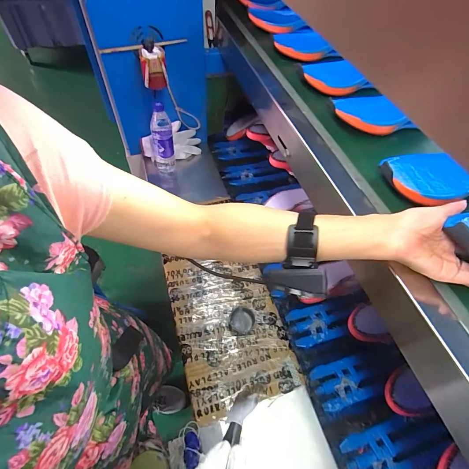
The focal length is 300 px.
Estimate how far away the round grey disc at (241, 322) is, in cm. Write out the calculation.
Edge pixels: (241, 306), (241, 335)
Real size ≈ 6.8 cm
Size in pixels = 335 − 306 = 29 px
Depth = focal length × real size / size in pixels = 300 × 6.8 / 29 = 70.3 cm
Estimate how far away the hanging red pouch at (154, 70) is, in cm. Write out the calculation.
Edge pixels: (154, 45), (158, 90)
Real size ≈ 12.1 cm
Size in pixels = √((158 − 154)² + (90 − 45)²) = 45 px
Depth = focal length × real size / size in pixels = 300 × 12.1 / 45 = 80.7 cm
